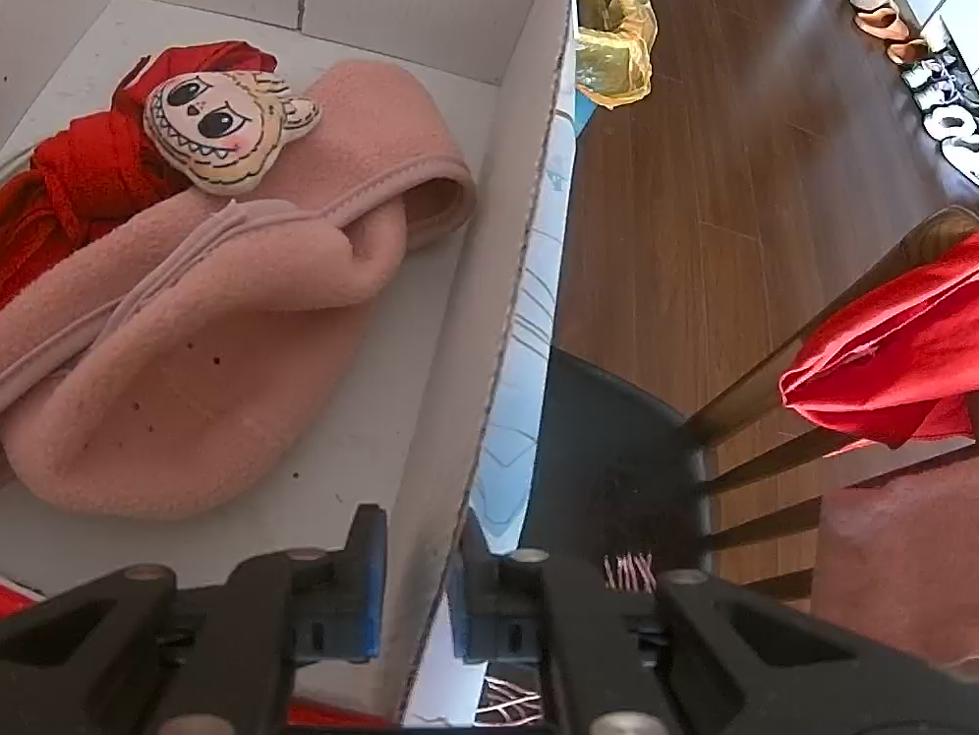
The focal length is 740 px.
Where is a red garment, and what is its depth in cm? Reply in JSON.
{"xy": [887, 370], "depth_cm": 39.6}
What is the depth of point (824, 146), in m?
1.565
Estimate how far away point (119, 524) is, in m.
0.214
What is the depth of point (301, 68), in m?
0.311
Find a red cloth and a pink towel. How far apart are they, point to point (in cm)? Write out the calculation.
Red cloth: pixel (95, 175), depth ≈ 21.2 cm
Pink towel: pixel (155, 370), depth ≈ 19.4 cm
Gap in the image plane ≈ 6.8 cm
Depth gap = 21.2 − 19.4 = 1.8 cm
Total distance = √(gap in the image plane² + depth gap²) = √(6.8² + 1.8²) = 7.0 cm
